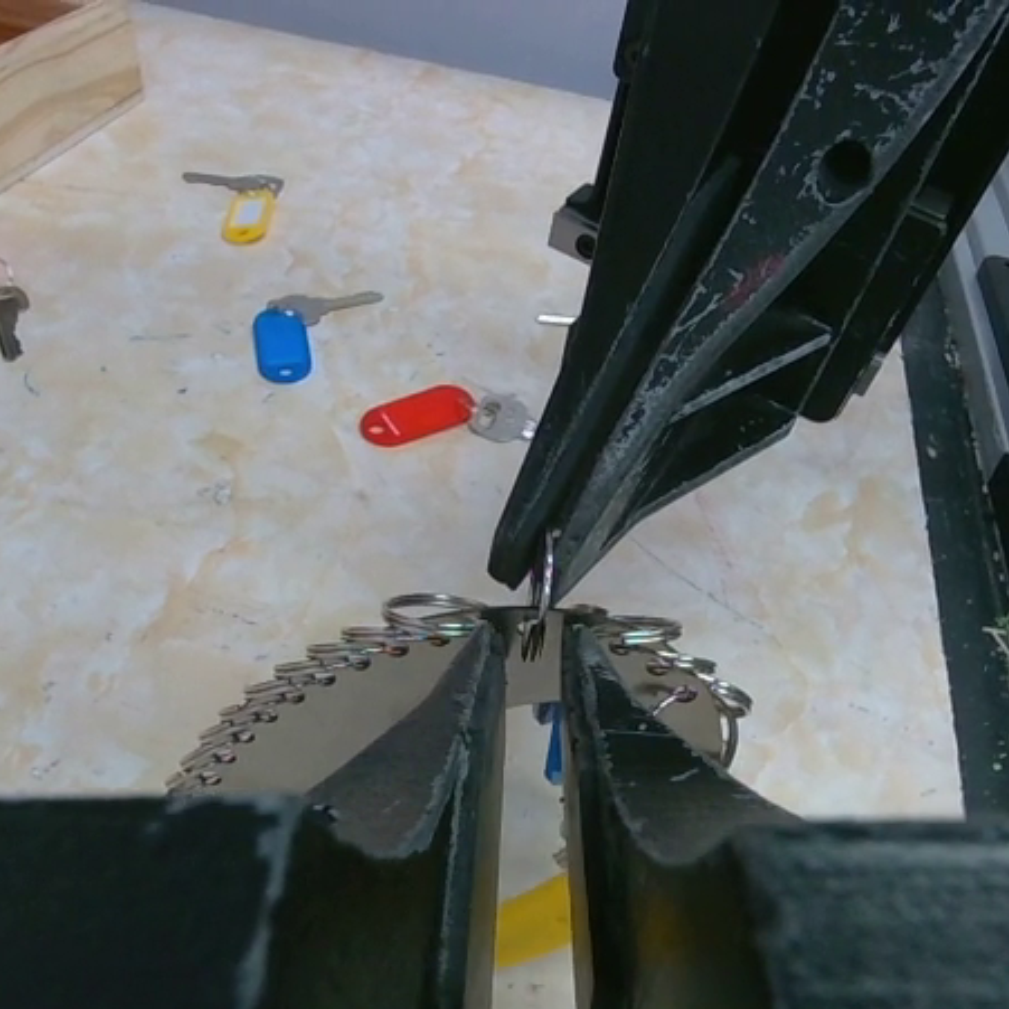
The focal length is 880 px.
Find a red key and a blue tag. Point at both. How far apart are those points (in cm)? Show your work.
Red key: pixel (439, 408), depth: about 35.8 cm
Blue tag: pixel (280, 334), depth: about 37.4 cm
Difference in the image plane: about 7.8 cm
Depth difference = 37.4 - 35.8 = 1.6 cm
Distance = sqrt(difference in the image plane^2 + depth difference^2) = sqrt(7.8^2 + 1.6^2) = 8.0 cm
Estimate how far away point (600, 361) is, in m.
0.139
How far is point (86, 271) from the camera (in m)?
0.398
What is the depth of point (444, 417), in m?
0.356
